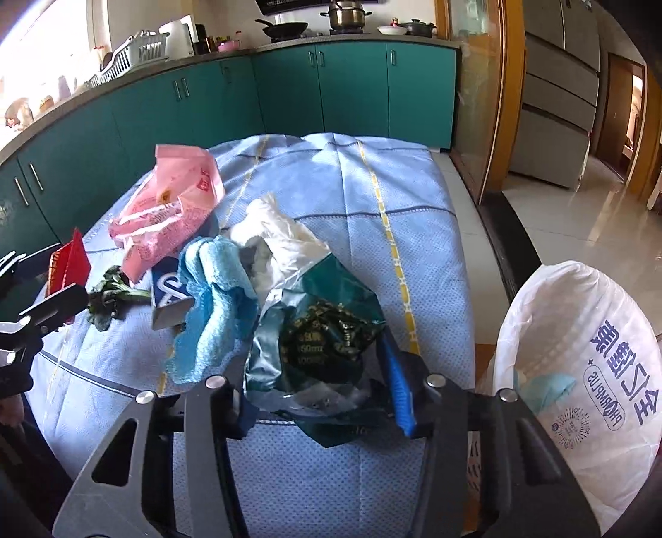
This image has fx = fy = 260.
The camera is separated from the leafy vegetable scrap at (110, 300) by 16.5 centimetres.
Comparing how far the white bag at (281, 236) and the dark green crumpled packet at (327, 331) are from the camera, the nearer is the dark green crumpled packet.
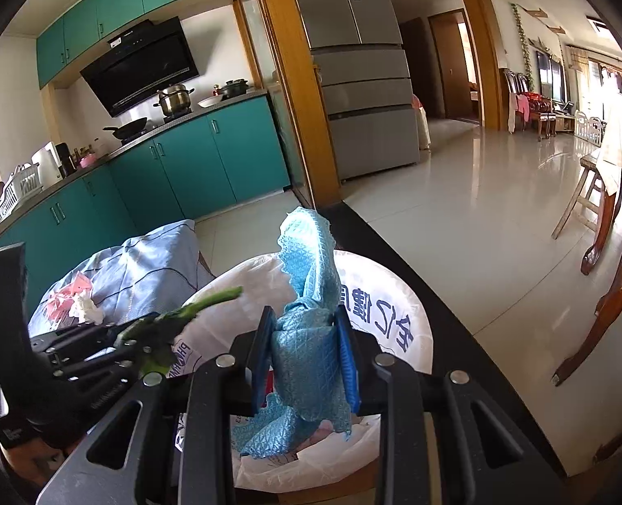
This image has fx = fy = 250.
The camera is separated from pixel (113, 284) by 35.2 centimetres.
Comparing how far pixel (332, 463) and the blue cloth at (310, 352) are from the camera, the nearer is the blue cloth at (310, 352).
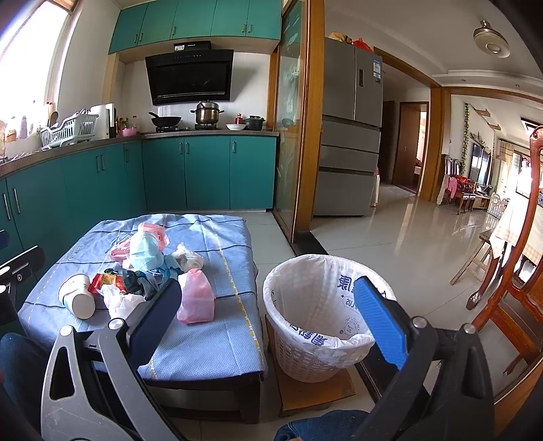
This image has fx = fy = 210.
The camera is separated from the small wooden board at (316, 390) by 39.5 centimetres.
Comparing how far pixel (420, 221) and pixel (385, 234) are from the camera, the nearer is pixel (385, 234).
